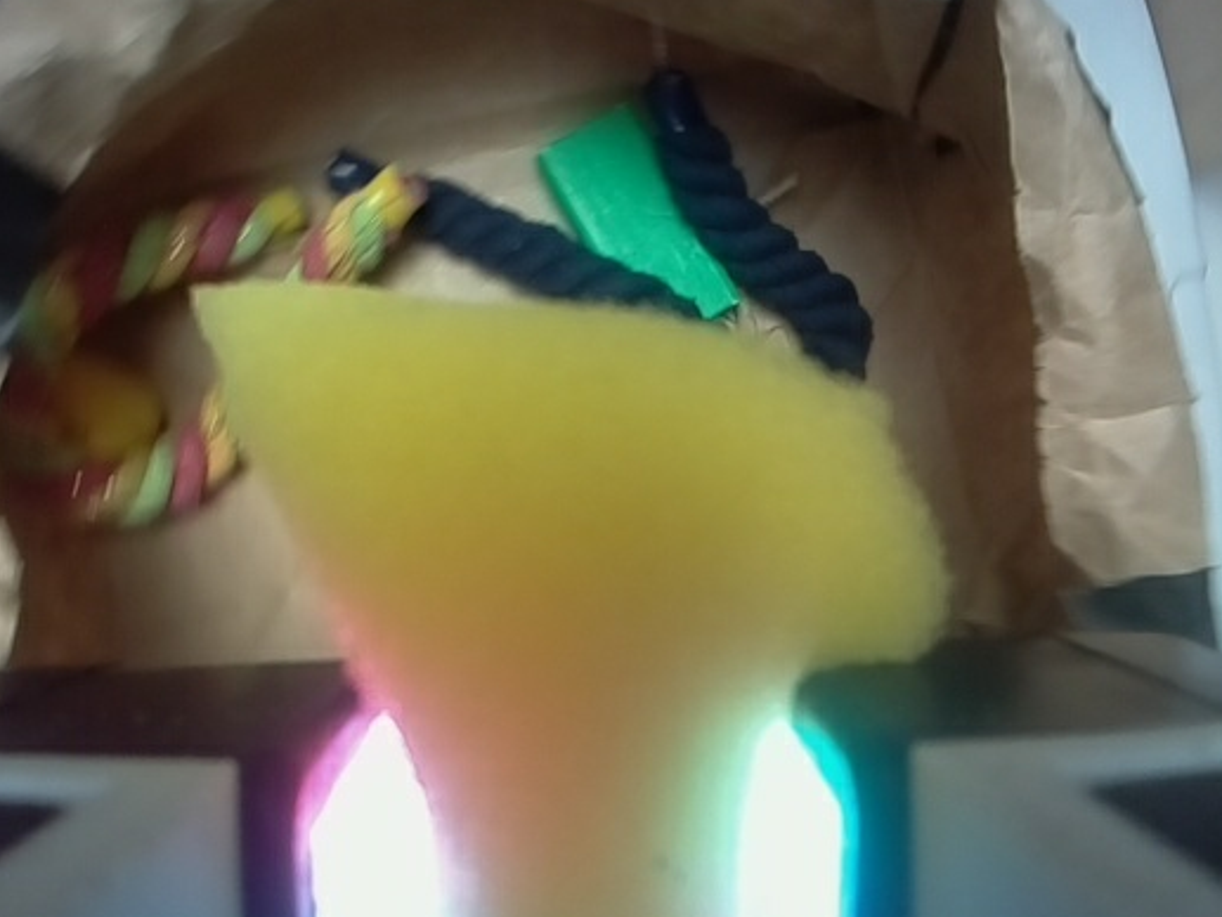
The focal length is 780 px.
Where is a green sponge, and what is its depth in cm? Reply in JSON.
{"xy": [639, 204], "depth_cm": 18.2}
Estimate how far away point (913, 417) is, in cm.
18.9
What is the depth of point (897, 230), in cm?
18.4
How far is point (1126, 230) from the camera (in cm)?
11.1
